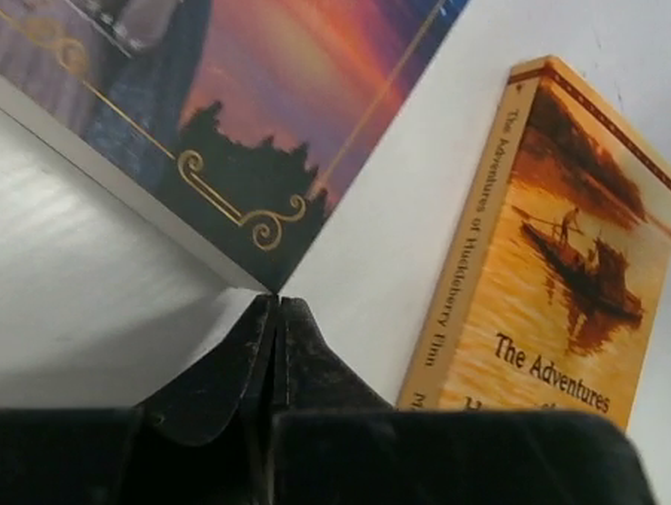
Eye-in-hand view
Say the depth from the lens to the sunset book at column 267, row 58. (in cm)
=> Roughly 13.7 centimeters from the viewpoint.
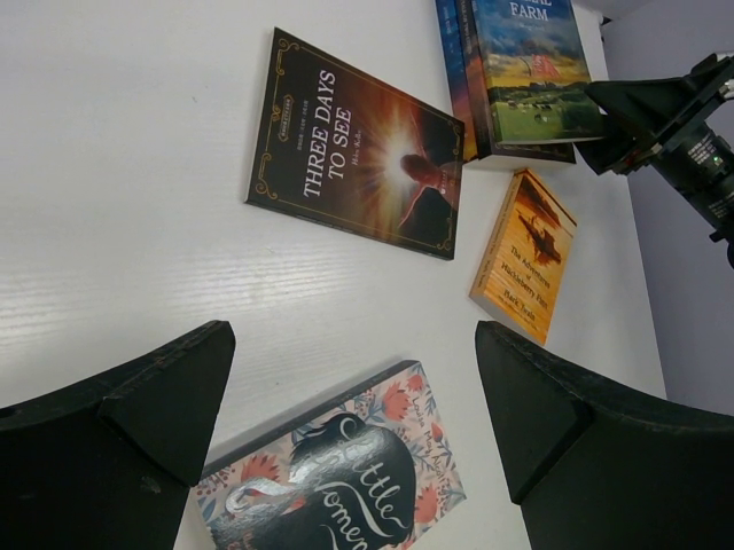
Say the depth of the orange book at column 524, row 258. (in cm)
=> Roughly 48.2 centimeters from the viewpoint.
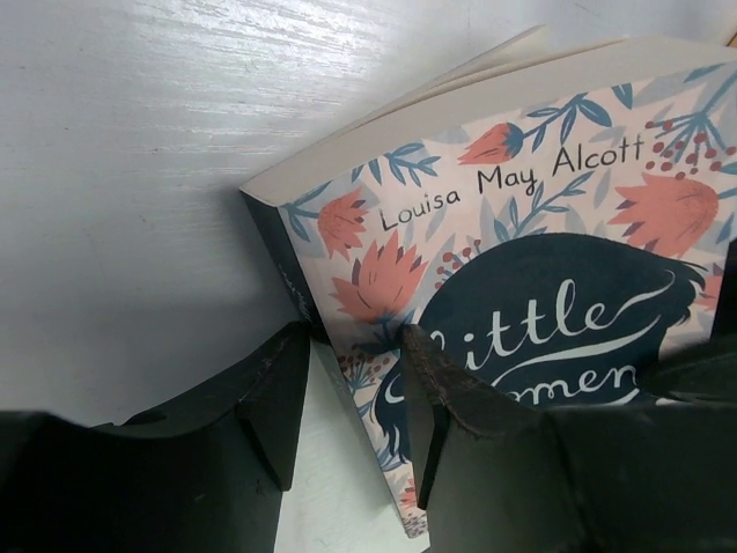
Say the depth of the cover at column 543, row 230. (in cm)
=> Roughly 14.6 centimeters from the viewpoint.
